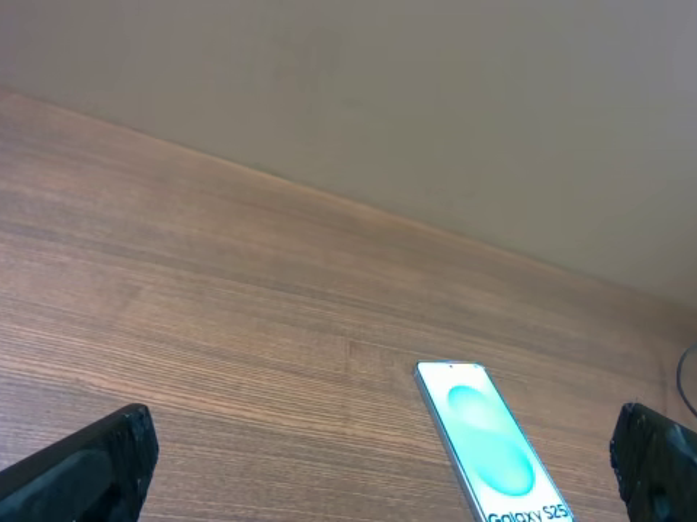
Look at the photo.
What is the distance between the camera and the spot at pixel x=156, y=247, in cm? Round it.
41 centimeters

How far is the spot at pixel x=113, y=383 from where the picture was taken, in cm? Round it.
29 centimeters

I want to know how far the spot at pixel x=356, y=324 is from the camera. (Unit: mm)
411 millimeters

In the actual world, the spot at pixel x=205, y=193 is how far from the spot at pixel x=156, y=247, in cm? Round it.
12 centimeters

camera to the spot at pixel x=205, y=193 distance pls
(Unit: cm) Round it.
52 centimeters

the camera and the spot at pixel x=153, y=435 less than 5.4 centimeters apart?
no

